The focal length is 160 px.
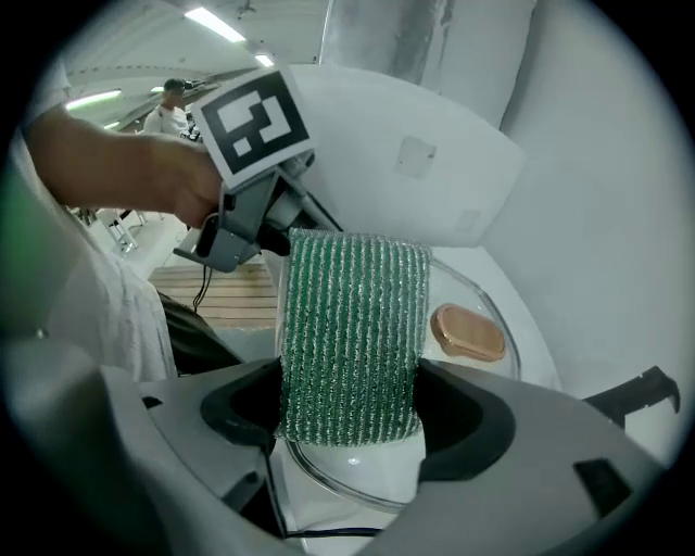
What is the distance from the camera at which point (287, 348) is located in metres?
0.072

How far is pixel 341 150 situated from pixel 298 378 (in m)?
0.251

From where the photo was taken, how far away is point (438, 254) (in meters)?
0.276

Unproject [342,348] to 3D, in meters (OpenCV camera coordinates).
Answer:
(-0.003, 0.035, 0.077)

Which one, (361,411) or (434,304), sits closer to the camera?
(361,411)

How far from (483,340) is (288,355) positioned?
5.28 inches

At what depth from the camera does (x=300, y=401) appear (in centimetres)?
7.0

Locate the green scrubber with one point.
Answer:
(350,338)

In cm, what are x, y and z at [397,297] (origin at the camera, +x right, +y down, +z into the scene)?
(2.5, 1.0, 8.2)

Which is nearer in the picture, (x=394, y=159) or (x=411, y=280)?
(x=411, y=280)

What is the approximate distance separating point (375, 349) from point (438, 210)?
0.993 ft

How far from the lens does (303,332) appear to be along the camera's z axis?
7.6 cm

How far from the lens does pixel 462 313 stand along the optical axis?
11.2 cm

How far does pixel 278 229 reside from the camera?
0.413 feet

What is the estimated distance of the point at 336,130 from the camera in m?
0.168

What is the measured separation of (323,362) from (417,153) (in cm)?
27.9

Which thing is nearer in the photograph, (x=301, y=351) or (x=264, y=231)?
(x=301, y=351)

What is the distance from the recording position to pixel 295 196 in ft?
0.363
